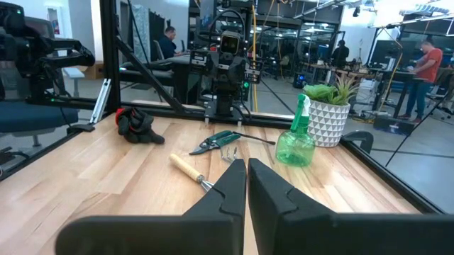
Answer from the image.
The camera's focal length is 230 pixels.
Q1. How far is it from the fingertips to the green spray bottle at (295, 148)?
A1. 42 centimeters

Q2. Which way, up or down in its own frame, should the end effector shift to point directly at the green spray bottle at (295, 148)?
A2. down

